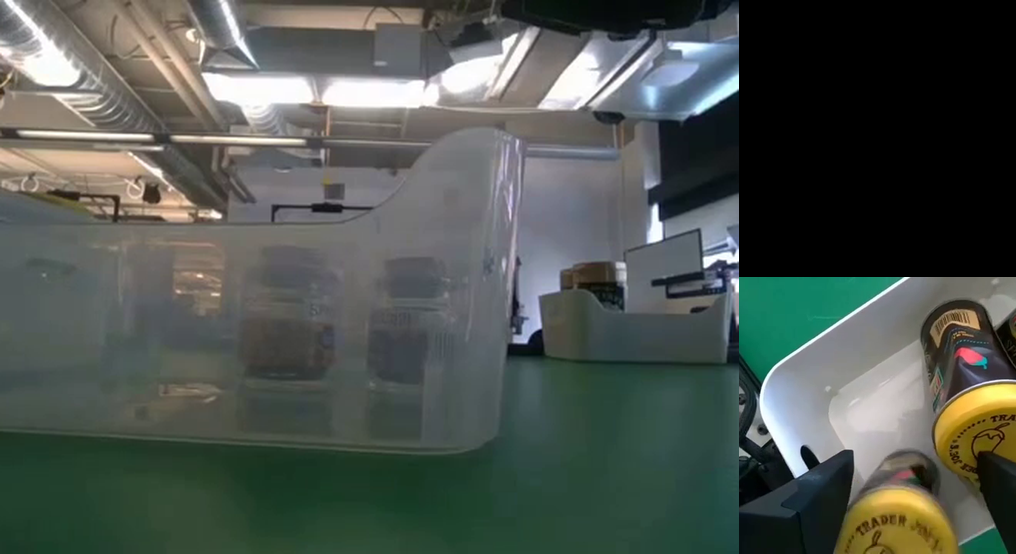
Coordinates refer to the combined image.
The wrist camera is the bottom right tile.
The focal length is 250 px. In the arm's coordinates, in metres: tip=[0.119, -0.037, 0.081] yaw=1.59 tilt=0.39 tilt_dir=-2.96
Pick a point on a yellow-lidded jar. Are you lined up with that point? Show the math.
Yellow-lidded jar: at (895, 509)
Going straight down, the gripper lands at: (906, 446)
Gap right in the picture ≈ -0.005 m
Gap up in the picture ≈ -0.013 m
Picture right, in the arm's axes = (cos(yaw), sin(yaw)) = (cos(1.59), sin(1.59)) = (-0.019, 1.000)
Picture up, in the arm's axes = (-sin(yaw), cos(yaw)) = (-1.000, -0.019)
Move = gap right × picture right + gap up × picture up = -0.005 × (-0.019, 1.000) + (-0.013) × (-1.000, -0.019) = (0.013, -0.005) m
New position = tip + move = (0.119, -0.037) + (0.013, -0.005) = (0.132, -0.042) m
Length of the move = √(0.013² + (-0.005)²) = 0.014 m
Lined up (within 0.02 m)? 0.014 < 0.02, so yes
